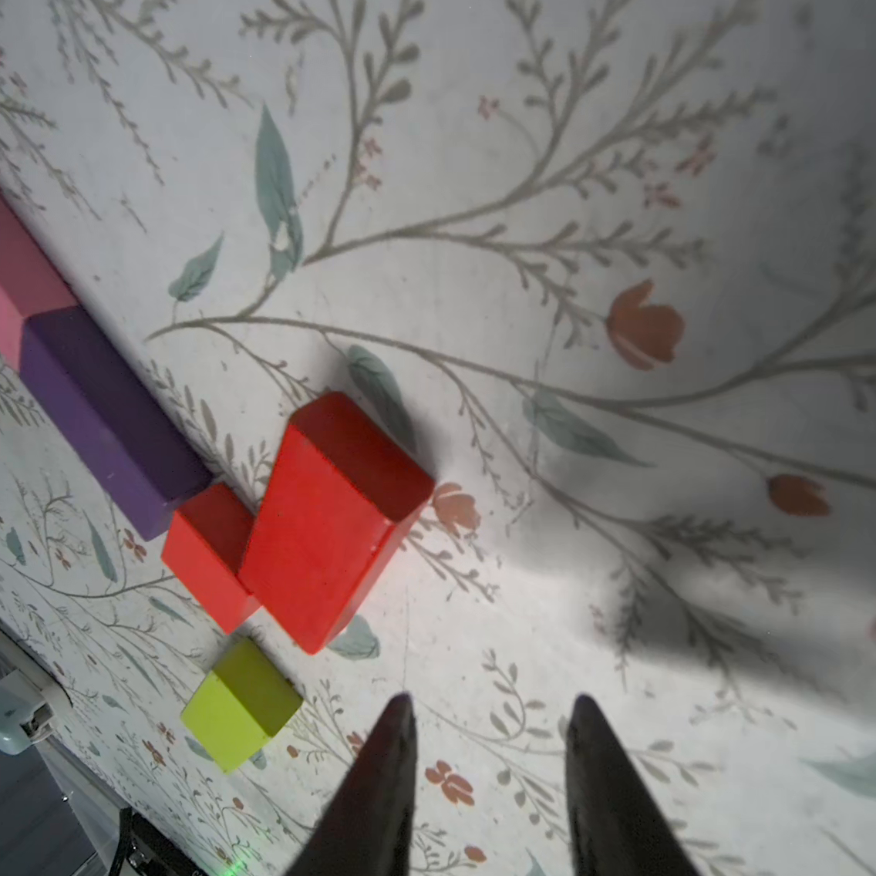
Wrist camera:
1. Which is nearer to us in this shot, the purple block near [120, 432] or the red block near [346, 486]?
the red block
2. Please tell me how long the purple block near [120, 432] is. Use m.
0.06 meters
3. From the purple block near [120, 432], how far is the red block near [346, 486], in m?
0.09 meters
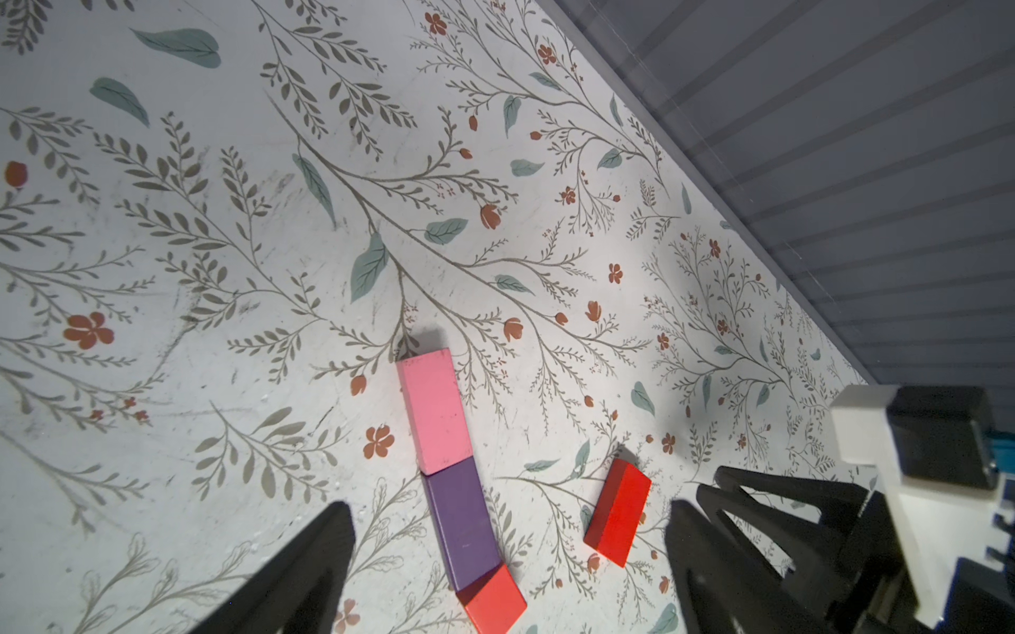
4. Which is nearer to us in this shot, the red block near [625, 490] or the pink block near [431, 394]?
the pink block
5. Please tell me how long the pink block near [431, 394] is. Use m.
0.06 meters
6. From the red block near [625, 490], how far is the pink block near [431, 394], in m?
0.16 meters
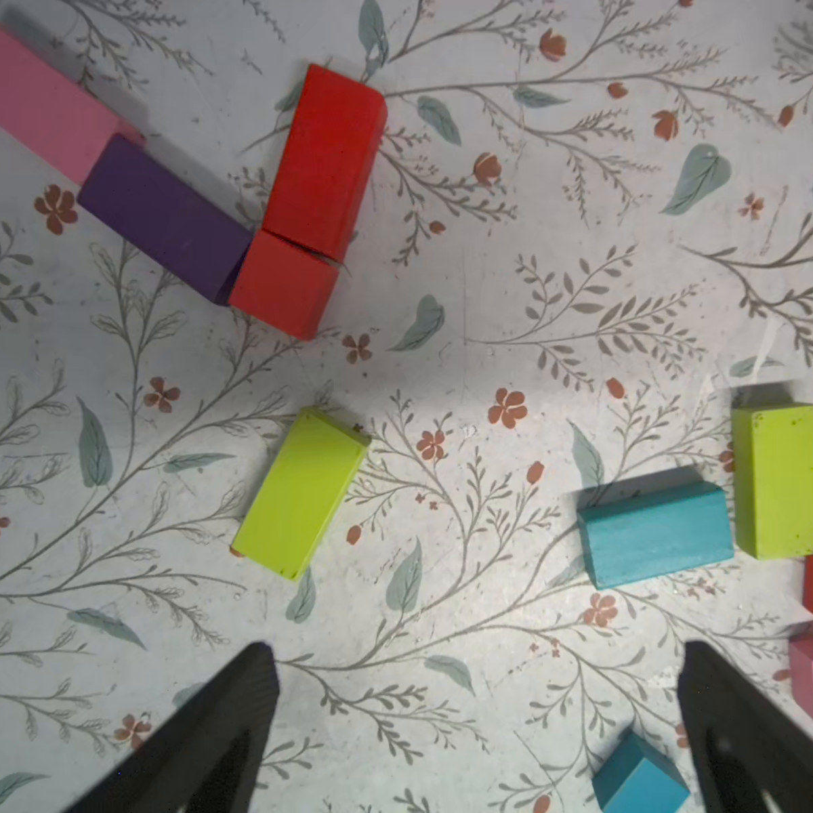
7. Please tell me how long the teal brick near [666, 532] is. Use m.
0.06 meters
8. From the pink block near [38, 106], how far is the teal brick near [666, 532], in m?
0.28 meters
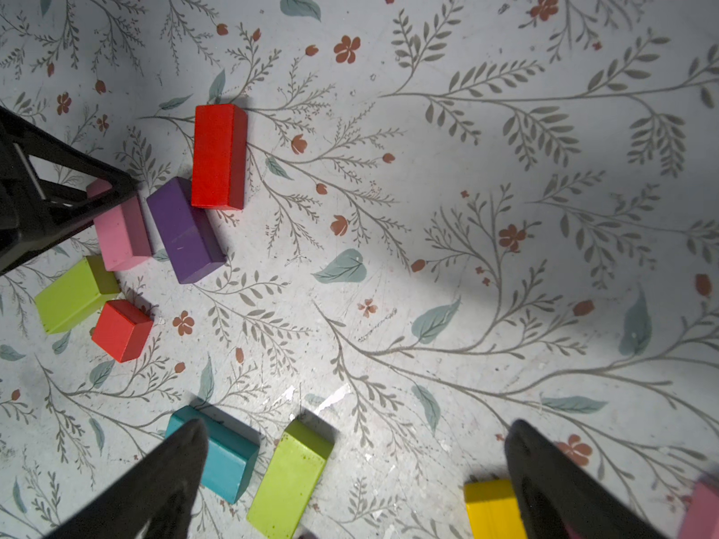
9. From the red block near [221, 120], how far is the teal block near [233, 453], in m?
0.19 meters
